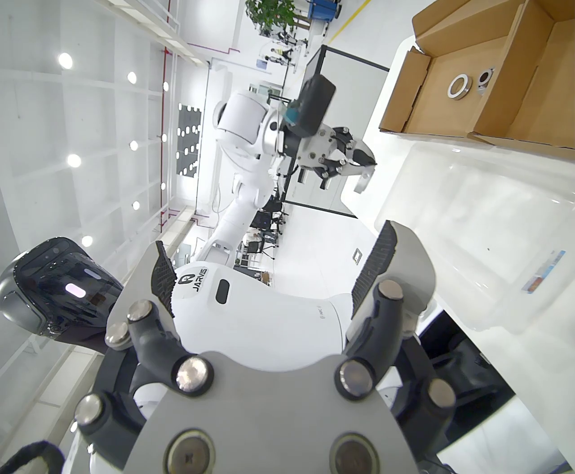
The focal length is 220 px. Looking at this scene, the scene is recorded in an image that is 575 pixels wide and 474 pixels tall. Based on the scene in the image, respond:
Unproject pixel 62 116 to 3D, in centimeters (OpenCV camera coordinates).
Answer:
(-324.9, -175.9, 310.8)

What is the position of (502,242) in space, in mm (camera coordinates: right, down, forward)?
(355, 18, 307)

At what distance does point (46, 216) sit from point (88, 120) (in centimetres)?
175.3

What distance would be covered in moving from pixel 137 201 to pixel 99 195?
3.517ft

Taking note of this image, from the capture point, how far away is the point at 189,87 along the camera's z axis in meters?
5.436

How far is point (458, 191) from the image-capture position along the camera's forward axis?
40.0 cm

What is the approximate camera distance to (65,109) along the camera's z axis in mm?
3120

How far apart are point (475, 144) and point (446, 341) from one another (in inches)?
29.33

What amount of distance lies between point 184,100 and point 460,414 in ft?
23.041

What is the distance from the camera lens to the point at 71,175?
11.453ft

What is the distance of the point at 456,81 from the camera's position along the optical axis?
0.429 meters

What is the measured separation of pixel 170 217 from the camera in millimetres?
6530

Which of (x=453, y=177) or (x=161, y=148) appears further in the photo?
(x=161, y=148)

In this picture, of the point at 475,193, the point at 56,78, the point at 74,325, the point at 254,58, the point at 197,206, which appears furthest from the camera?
the point at 197,206

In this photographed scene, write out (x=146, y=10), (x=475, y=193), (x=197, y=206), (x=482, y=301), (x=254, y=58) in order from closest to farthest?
(x=482, y=301) < (x=475, y=193) < (x=146, y=10) < (x=254, y=58) < (x=197, y=206)

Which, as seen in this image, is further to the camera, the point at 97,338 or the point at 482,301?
the point at 97,338

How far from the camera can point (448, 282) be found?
38.7cm

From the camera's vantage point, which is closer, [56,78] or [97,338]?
[97,338]

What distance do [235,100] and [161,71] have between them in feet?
21.470

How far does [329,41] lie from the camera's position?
3.808m

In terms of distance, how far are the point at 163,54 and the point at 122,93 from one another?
181.0cm

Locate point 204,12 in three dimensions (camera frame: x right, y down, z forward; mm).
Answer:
(-1602, -4967, 4580)

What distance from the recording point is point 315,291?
10.385 feet
